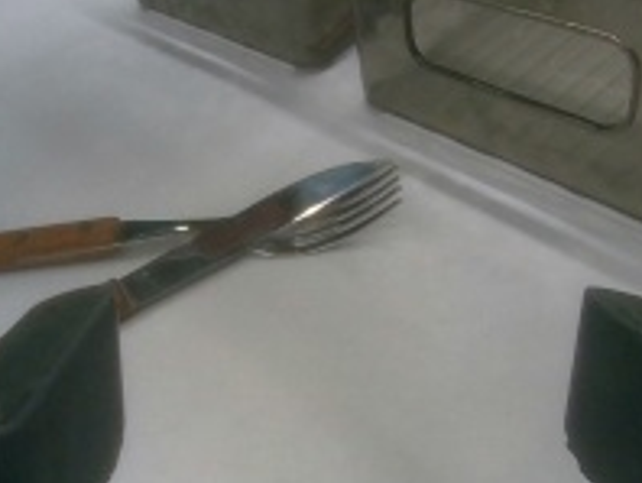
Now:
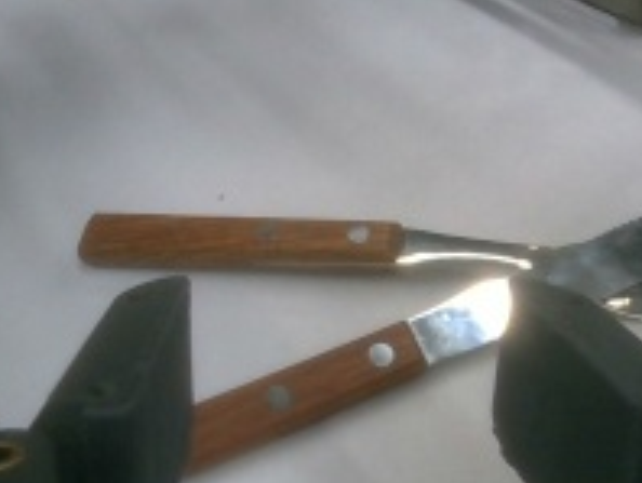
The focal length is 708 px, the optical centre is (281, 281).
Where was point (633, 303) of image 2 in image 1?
[276, 245]
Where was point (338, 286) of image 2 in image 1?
[80, 269]
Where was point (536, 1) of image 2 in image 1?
[242, 59]
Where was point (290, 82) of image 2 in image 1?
[59, 136]
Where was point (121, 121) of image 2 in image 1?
out of view
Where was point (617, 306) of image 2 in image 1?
[264, 249]
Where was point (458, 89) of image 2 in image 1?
[180, 125]
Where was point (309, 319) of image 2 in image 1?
hidden
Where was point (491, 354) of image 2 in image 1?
[181, 295]
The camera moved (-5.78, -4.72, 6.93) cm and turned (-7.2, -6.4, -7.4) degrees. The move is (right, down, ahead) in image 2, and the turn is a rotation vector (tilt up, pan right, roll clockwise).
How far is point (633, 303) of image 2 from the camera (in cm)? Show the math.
Match in image 1: (276, 245)
Lens distortion: small
Corrected for the turn = (276, 245) rotated by (7.2, 6.4, 7.4) degrees = (366, 159)
Disparity in x = 366 - 633 = -267 px
Pixels from centre = 366 - 281 = 85 px
Depth = (focal length * move right - pixels from centre * move ahead) / disparity = (708 * (-5.78) - 85 * 6.93) / (-267) = (-4092.24 - 589.05) / (-267) = -4681.29 / (-267) = 17.5 cm
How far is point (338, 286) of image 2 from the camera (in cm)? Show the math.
Match in image 1: (80, 269)
Lens distortion: small
Corrected for the turn = (80, 269) rotated by (7.2, 6.4, 7.4) degrees = (170, 160)
Disparity in x = 170 - 338 = -168 px
Pixels from centre = 170 - 281 = -111 px
Depth = (focal length * move right - pixels from centre * move ahead) / disparity = (708 * (-5.78) - (-111) * 6.93) / (-168) = (-4092.24 - (-769.23)) / (-168) = -3323.01 / (-168) = 19.8 cm
